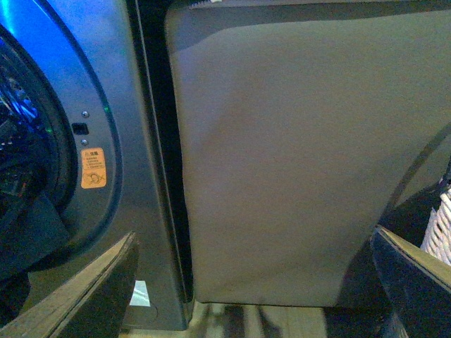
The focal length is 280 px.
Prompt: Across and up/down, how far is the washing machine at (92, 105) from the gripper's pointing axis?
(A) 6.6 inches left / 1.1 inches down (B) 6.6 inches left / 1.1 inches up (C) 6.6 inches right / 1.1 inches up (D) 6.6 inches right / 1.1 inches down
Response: (A)

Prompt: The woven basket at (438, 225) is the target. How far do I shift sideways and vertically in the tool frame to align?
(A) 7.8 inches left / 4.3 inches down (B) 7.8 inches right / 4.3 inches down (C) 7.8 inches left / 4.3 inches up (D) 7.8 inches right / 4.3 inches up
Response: (B)

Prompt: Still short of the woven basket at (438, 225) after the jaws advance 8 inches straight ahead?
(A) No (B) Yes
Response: (A)

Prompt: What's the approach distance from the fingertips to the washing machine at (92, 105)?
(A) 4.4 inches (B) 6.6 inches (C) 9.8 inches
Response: (C)

